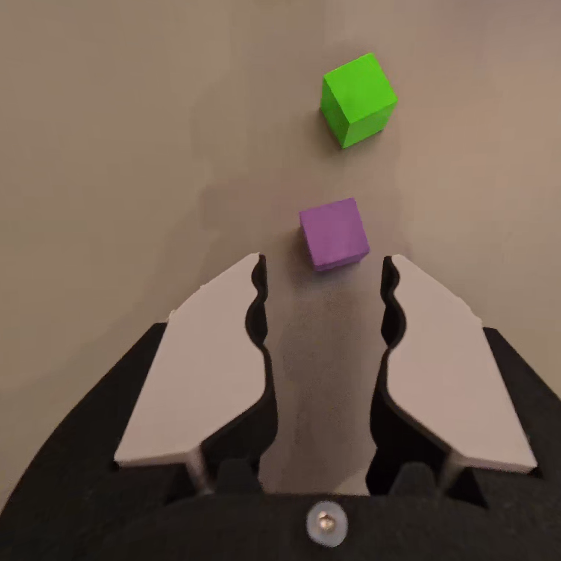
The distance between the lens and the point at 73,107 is 186 mm.
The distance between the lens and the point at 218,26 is 185 mm.
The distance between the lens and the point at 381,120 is 161 mm.
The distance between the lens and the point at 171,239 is 177 mm.
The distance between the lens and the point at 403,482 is 55 mm.
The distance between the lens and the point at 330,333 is 167 mm.
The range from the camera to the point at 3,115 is 187 mm.
